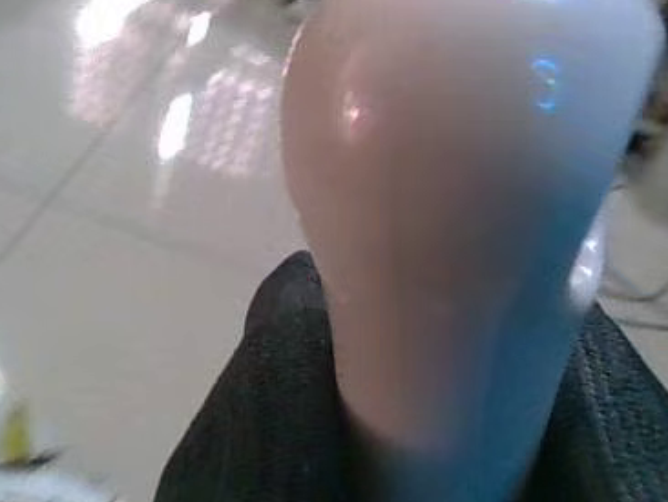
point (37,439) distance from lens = 781 millimeters.
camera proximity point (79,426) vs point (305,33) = Point (305,33).
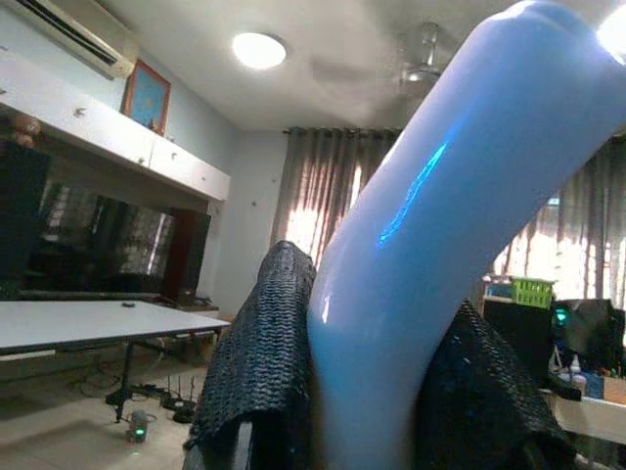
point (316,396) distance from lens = 63 millimeters.
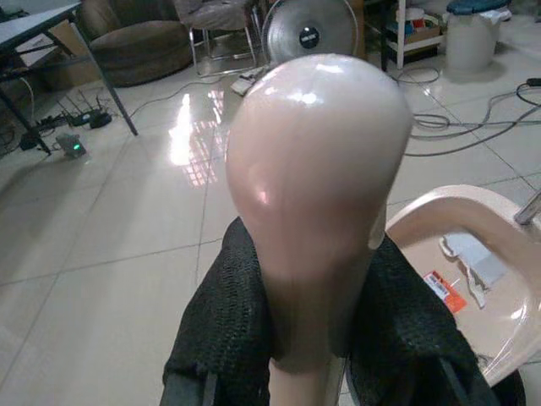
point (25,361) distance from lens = 900 millimeters.
